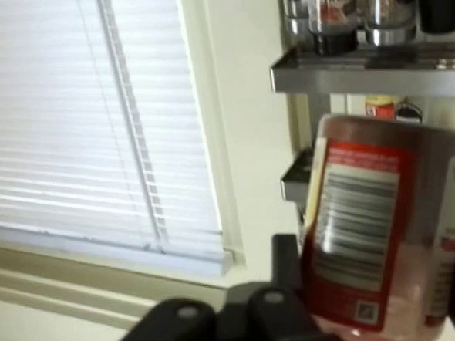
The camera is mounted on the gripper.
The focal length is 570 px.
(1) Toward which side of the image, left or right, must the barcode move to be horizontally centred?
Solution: left
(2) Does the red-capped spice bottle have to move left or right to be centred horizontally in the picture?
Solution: left
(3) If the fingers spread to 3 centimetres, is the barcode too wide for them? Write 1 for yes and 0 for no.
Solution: 0
